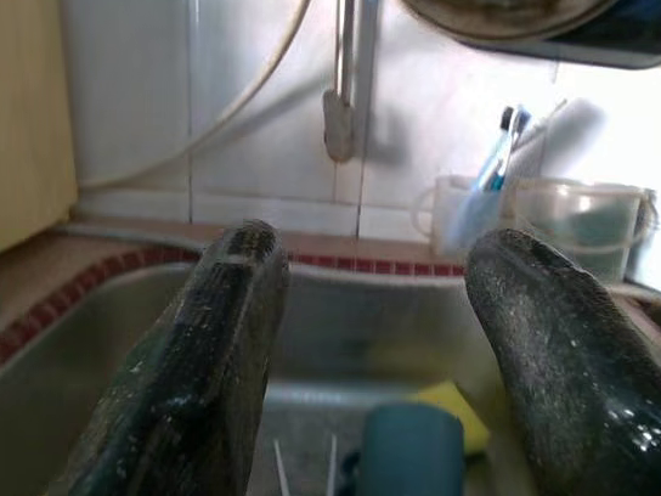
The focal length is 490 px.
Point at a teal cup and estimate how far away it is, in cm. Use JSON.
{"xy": [407, 458], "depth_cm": 35.2}
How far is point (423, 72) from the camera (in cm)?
49.5
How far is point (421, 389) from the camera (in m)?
0.487
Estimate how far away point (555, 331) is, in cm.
7.0
